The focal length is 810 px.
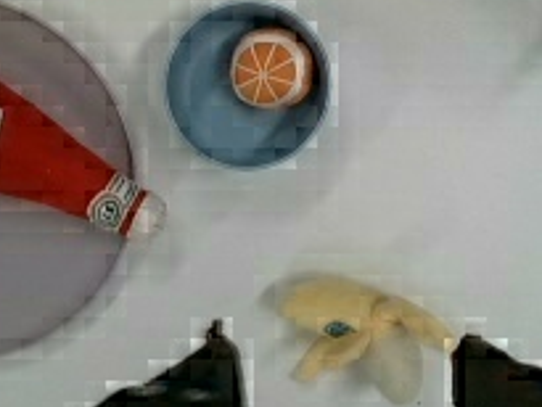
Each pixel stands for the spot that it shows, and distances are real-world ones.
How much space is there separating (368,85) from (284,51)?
78 mm

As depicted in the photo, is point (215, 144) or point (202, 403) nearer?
point (202, 403)

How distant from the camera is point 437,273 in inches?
23.15

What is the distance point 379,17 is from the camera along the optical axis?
0.59 m

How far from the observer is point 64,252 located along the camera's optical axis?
56.6cm

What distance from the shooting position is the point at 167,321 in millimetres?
569

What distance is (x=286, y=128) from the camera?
56.6cm

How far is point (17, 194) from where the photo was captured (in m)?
0.53

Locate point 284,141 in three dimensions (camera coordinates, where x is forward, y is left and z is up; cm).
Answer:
(56.5, -0.9, 4.3)

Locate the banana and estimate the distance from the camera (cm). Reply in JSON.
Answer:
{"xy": [352, 329], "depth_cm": 56.5}

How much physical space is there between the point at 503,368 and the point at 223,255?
0.42 meters

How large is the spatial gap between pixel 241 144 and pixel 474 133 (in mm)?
165

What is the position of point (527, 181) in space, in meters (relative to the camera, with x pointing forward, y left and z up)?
(0.598, -0.180, 0.016)

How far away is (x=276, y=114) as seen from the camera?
566 millimetres

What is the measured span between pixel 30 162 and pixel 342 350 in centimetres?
24.6

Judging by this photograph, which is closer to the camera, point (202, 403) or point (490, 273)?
point (202, 403)

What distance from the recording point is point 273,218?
0.58 meters
